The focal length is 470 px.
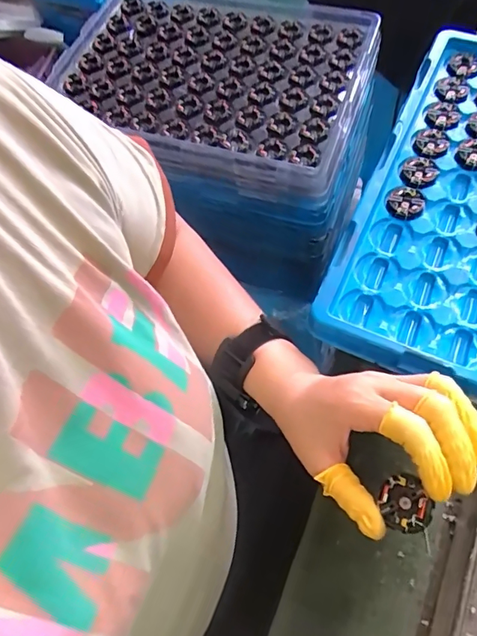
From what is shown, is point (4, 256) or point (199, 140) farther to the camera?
point (199, 140)

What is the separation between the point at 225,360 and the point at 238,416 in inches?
1.84

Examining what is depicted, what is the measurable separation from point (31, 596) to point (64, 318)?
0.427ft

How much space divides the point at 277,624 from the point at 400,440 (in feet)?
0.492

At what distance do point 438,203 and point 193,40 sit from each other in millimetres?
409

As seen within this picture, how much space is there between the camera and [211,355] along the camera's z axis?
38.6cm

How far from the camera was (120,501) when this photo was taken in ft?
0.858

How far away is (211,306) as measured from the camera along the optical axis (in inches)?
15.52

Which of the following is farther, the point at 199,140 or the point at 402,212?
the point at 199,140

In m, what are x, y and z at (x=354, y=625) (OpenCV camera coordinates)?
(0.073, 0.192, 0.294)

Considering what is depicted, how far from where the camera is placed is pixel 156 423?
10.86 inches

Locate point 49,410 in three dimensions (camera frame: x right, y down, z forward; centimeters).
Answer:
(-9.4, 4.6, 23.7)

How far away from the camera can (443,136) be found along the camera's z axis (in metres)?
0.443

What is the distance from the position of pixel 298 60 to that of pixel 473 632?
589 millimetres

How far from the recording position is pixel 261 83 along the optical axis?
1.856 ft

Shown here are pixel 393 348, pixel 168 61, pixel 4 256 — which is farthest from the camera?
pixel 168 61

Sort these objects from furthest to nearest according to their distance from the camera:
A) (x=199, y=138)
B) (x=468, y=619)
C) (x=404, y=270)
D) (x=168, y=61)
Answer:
(x=168, y=61) > (x=199, y=138) > (x=404, y=270) > (x=468, y=619)

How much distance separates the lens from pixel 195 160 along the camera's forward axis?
53.2 cm

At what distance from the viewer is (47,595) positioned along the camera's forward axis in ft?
0.747

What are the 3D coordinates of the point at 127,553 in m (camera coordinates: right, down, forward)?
(-0.061, 0.131, 0.264)

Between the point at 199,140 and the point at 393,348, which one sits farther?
the point at 199,140

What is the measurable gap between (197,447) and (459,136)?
377 mm

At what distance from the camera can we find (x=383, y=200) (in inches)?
16.64
